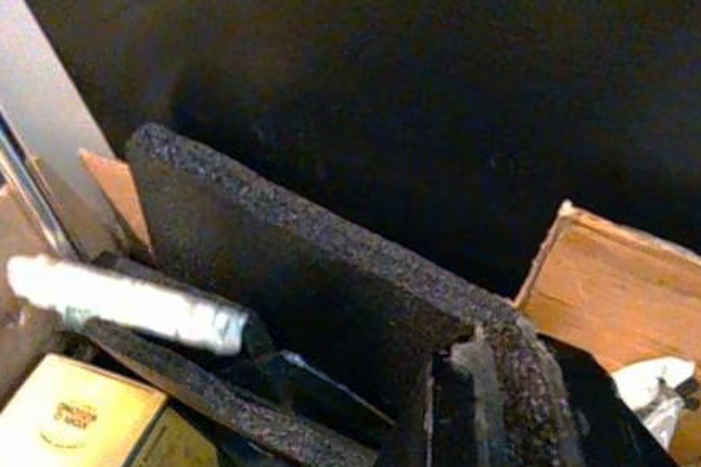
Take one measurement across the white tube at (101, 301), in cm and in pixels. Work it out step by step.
Physical size: about 14.7 cm
Edge pixels: (6, 279), (241, 334)
Size in the image = sqrt((241 - 6)^2 + (334 - 279)^2) = 241 px
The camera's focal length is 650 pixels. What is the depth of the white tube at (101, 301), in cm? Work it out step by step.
Depth = focal length * physical size / size in the image = 650 * 14.7 / 241 = 39.6 cm
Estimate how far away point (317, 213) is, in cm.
33.6
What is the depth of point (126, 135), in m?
0.374
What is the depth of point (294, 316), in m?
0.390
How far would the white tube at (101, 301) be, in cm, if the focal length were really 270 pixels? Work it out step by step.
Depth = focal length * physical size / size in the image = 270 * 14.7 / 241 = 16.5 cm
